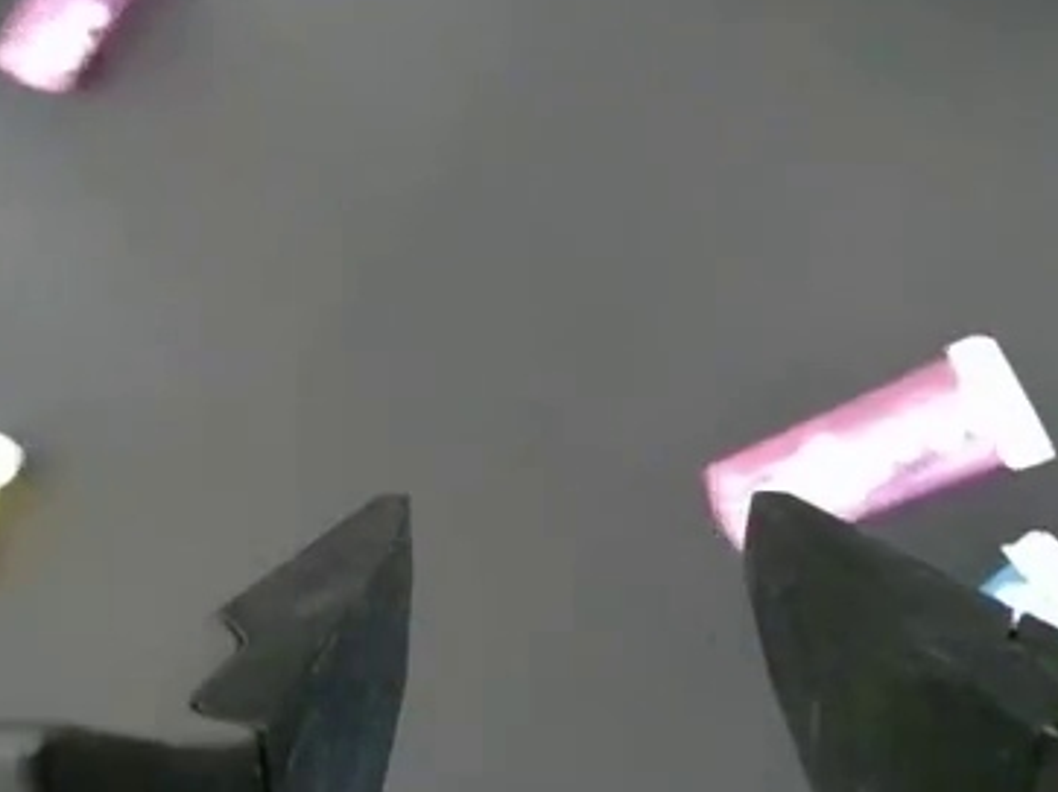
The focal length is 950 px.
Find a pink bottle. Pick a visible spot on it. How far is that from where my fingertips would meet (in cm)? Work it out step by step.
Where the fingertips would meet: at (577, 528), depth ≈ 10.9 cm
Pink bottle: at (933, 431), depth ≈ 18.8 cm
Forward = object depth − fingertip depth = 18.8 − 10.9 = 7.9 cm
Right of the fingertips ≈ 7.9 cm
Down from the fingertips ≈ -0.6 cm
Straight-line distance = √(forward² + right² + down²) = √(7.9² + 7.9² + (-0.6)²) = 11.2 cm
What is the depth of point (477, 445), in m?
0.250
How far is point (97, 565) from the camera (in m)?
0.307
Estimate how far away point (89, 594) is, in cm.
30.8
